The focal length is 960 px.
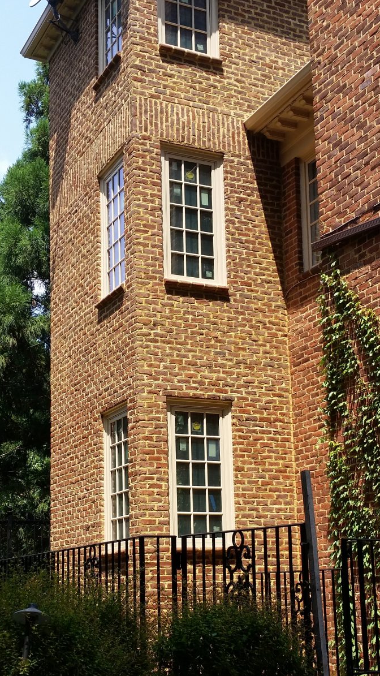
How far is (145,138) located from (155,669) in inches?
329

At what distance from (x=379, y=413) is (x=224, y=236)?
4.13 m

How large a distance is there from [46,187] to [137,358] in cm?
1301

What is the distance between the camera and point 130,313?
41.7 feet

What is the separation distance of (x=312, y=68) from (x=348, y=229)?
7.95 ft

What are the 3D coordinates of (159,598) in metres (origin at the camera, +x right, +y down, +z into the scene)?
(-0.23, 1.97, 7.18)

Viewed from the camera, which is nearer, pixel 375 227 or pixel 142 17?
pixel 375 227

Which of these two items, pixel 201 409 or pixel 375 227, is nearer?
pixel 375 227

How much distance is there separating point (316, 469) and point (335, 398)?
43.4 inches

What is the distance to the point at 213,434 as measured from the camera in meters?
12.8

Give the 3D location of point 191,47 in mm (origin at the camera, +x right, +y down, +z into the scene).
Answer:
(26, -4151, 14224)

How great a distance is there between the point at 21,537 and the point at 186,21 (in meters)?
10.5

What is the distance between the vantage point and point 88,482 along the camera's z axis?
13.9 m

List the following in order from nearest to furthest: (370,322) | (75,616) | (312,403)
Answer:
(75,616)
(370,322)
(312,403)

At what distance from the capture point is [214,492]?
492 inches

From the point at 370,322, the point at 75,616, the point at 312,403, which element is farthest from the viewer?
the point at 312,403

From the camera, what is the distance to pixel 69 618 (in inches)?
260

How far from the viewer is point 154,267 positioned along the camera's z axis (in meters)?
12.9

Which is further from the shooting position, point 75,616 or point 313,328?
point 313,328

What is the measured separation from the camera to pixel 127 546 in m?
10.2

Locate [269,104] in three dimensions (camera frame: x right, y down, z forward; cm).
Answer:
(108, -318, 1348)

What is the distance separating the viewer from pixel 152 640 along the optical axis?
6875mm

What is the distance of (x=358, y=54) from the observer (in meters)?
11.6
